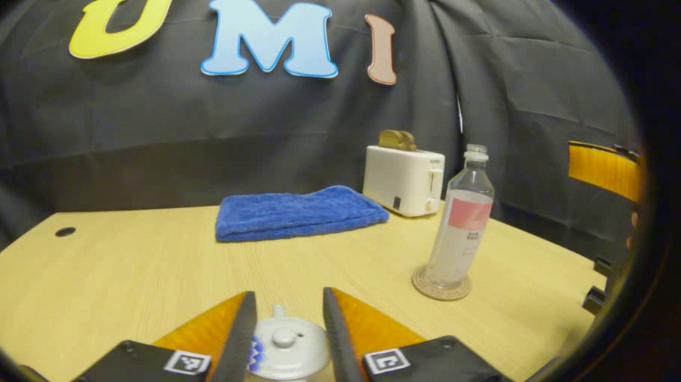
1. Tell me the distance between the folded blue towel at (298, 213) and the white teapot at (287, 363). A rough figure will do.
Measured point to point, the folded blue towel at (298, 213) and the white teapot at (287, 363) are 40cm apart.
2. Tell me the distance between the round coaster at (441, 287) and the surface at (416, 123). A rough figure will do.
Measured point to point, the round coaster at (441, 287) and the surface at (416, 123) are 70cm apart.
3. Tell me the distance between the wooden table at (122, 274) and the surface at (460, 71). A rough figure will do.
Measured point to point, the wooden table at (122, 274) and the surface at (460, 71) are 129cm apart.
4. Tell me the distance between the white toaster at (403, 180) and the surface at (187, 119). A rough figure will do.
Measured point to point, the white toaster at (403, 180) and the surface at (187, 119) are 56cm apart.
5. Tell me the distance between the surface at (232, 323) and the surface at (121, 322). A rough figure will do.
Measured point to point, the surface at (232, 323) and the surface at (121, 322) are 22cm apart.
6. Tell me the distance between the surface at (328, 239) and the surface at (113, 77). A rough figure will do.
Measured point to point, the surface at (328, 239) and the surface at (113, 77) are 72cm apart.
